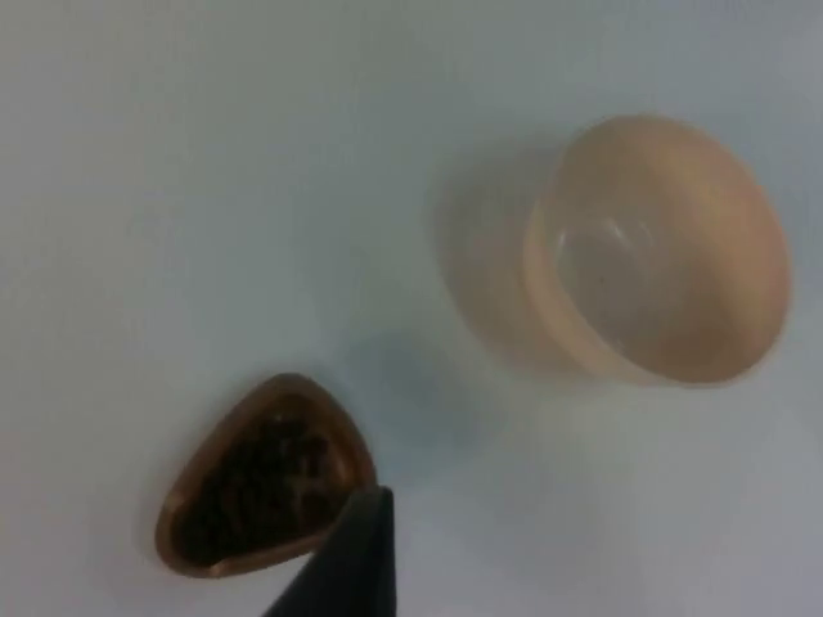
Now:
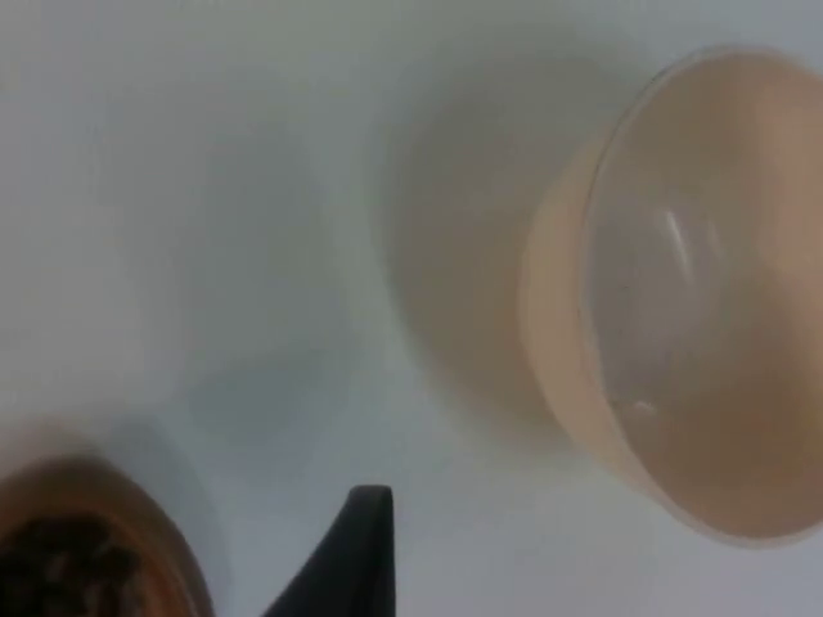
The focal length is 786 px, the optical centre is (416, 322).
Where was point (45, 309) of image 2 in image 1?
[264, 302]
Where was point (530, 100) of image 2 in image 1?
[514, 173]
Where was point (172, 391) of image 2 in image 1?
[333, 342]
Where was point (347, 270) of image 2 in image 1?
[420, 274]
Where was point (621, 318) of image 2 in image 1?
[596, 289]
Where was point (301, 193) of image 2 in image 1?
[388, 234]
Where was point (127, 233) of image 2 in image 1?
[300, 261]
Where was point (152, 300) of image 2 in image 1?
[316, 295]
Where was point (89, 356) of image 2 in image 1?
[288, 325]
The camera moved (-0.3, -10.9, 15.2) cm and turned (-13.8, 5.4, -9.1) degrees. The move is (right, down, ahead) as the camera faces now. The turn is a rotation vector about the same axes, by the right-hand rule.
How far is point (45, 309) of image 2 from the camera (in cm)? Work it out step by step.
Match in image 1: (264, 302)
Lens distortion: small
Corrected for the turn = (264, 302) rotated by (13.8, -5.4, 9.1) degrees = (199, 73)
Parallax in y = 73 - 309 = -236 px
Pixels from centre = 73 - 322 = -249 px
Depth = (focal length * move down - pixels from centre * move ahead) / parallax = (786 * (-10.9) - (-249) * 15.2) / (-236) = (-8567.4 - (-3784.8)) / (-236) = -4782.6 / (-236) = 20.3 cm
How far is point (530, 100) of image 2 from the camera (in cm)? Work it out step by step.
Match in image 1: (514, 173)
Lens distortion: small
Corrected for the turn = (514, 173) rotated by (13.8, -5.4, 9.1) degrees = (484, -20)
Parallax in y = -20 - 100 = -120 px
Pixels from centre = -20 - 322 = -342 px
Depth = (focal length * move down - pixels from centre * move ahead) / parallax = (786 * (-10.9) - (-342) * 15.2) / (-120) = (-8567.4 - (-5198.4)) / (-120) = -3369 / (-120) = 28.1 cm
